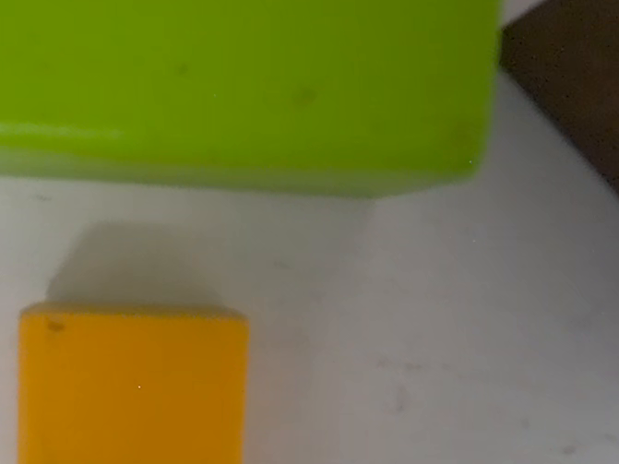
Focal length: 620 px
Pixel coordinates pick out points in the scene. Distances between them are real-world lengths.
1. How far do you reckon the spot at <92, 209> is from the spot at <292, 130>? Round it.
4 cm.
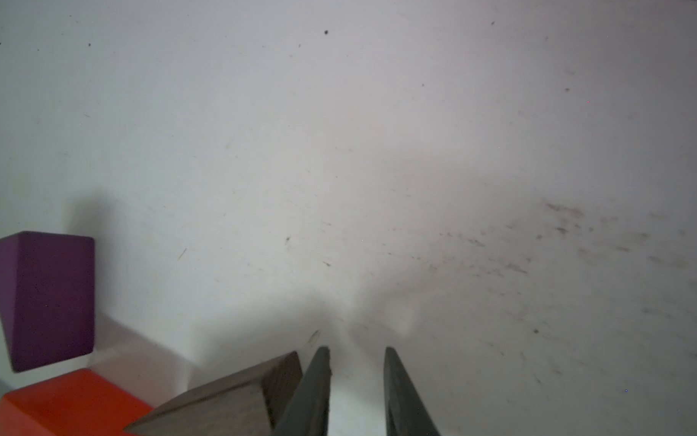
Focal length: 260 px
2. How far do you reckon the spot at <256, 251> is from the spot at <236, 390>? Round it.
5 cm.
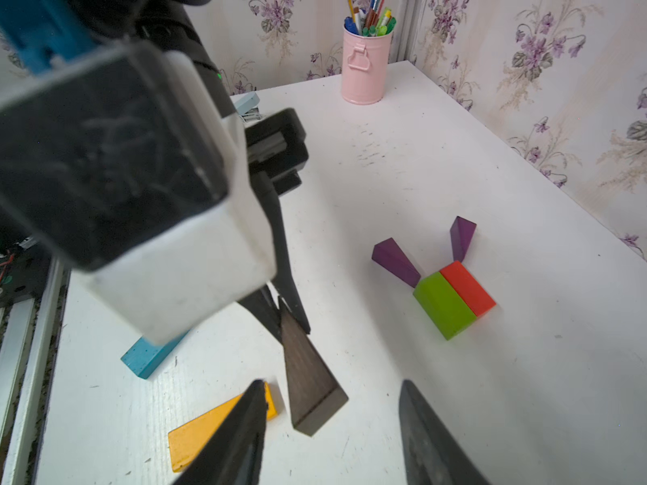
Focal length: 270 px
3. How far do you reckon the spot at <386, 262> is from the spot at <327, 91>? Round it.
43 cm.
